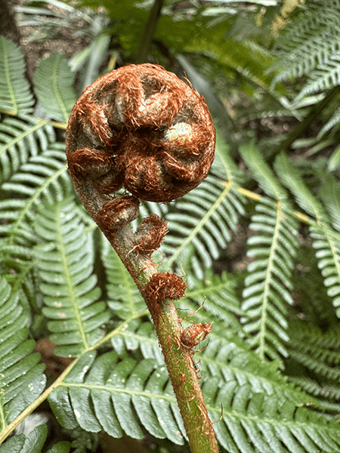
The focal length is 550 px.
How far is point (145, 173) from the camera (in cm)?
20.0
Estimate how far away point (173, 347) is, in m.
0.203
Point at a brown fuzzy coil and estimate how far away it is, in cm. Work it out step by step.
Location: (140, 134)
Edge pixels: (67, 128), (214, 142)
Size in the image = sqrt((214 - 67)**2 + (142 - 128)**2) = 148 px
Real size ~ 5.5 cm
Distance = focal length * real size / size in the image = 550 * 5.5 / 148 = 20.4 cm
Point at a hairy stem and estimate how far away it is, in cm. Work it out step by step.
Location: (173, 354)
Edge pixels: (123, 229), (212, 452)
Size in the image = sqrt((212 - 123)**2 + (452 - 229)**2) = 240 px
Real size ~ 9.1 cm
Distance = focal length * real size / size in the image = 550 * 9.1 / 240 = 20.9 cm
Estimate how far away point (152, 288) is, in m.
0.203
